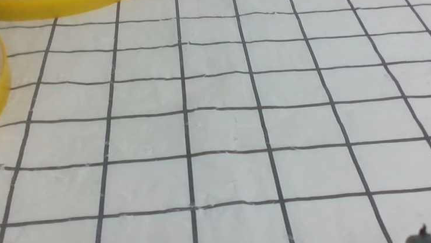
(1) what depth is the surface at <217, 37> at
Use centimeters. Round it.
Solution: about 40 cm
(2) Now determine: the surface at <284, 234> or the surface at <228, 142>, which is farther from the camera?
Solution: the surface at <228, 142>
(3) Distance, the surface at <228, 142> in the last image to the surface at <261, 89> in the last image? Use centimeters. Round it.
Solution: about 5 cm
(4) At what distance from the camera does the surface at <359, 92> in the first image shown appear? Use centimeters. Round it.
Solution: about 34 cm
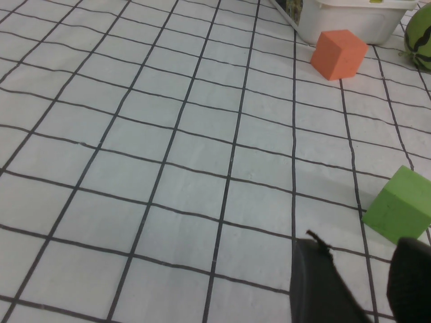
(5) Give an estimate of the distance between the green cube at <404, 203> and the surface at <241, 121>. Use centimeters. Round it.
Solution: about 14 cm
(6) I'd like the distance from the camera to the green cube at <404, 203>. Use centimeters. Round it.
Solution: about 26 cm
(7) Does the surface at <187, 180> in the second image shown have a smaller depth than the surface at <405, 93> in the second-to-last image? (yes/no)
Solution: yes
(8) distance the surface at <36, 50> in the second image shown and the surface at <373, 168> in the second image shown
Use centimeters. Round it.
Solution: about 31 cm
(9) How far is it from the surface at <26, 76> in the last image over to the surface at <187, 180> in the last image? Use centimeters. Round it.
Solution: about 17 cm
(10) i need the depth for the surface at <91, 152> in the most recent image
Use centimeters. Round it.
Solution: about 28 cm
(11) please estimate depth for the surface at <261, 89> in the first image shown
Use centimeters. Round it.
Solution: about 35 cm
